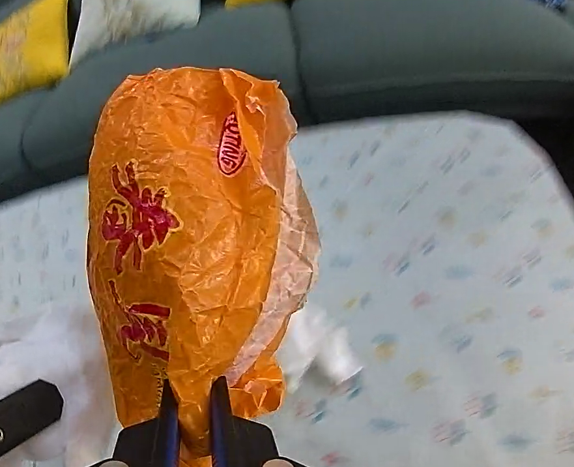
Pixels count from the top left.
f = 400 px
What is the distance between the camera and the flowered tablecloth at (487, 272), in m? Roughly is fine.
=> 0.30
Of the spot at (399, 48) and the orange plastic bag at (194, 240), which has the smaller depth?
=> orange plastic bag at (194, 240)
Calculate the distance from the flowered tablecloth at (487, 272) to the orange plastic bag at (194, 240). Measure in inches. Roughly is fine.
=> 11
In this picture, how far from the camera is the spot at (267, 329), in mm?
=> 122
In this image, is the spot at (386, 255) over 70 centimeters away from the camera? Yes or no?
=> no
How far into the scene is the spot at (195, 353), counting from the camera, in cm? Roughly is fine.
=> 10
